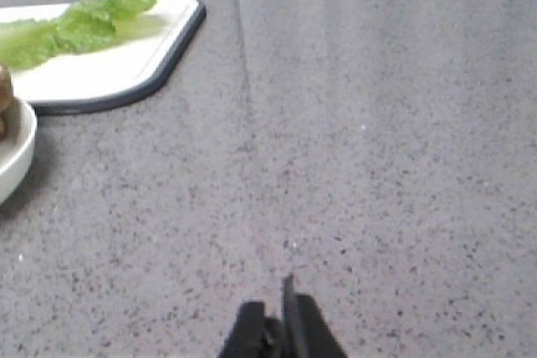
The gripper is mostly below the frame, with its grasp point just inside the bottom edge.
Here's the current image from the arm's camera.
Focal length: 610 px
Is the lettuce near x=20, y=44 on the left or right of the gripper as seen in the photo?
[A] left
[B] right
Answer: A
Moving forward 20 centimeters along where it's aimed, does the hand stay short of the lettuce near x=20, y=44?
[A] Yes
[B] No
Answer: A
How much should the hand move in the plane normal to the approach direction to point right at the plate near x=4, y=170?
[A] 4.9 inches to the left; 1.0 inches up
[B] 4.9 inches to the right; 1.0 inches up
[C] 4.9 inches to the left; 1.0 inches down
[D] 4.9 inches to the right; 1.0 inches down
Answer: C
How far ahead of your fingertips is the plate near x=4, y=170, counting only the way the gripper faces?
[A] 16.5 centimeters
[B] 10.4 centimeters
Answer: A
